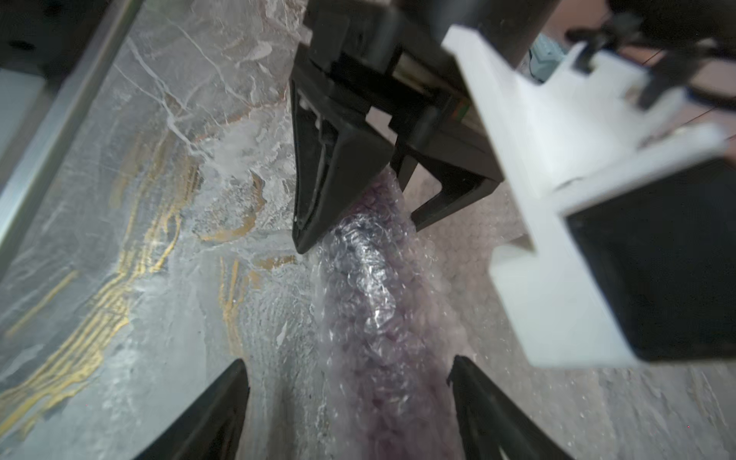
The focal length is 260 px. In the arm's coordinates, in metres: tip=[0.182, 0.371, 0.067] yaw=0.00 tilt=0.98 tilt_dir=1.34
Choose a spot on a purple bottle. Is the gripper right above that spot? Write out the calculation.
Purple bottle: at (379, 398)
Going straight down, the gripper lands at: (323, 371)
Offset right in the image ≈ 0.009 m
Offset up in the image ≈ -0.007 m
Image right, in the arm's axes = (cos(yaw), sin(yaw)) = (cos(0.00), sin(0.00)) = (1.000, 0.000)
Image up, in the arm's axes = (-sin(yaw), cos(yaw)) = (0.000, 1.000)
Move = offset right × image right + offset up × image up = 0.009 × (1.000, 0.000) + (-0.007) × (0.000, 1.000) = (0.009, -0.007) m
Target = tip + move = (0.182, 0.371) + (0.009, -0.007) = (0.191, 0.364) m
Distance to move = √(0.009² + (-0.007)²) = 0.011 m
Lined up (within 0.02 m)? 0.011 < 0.02, so yes
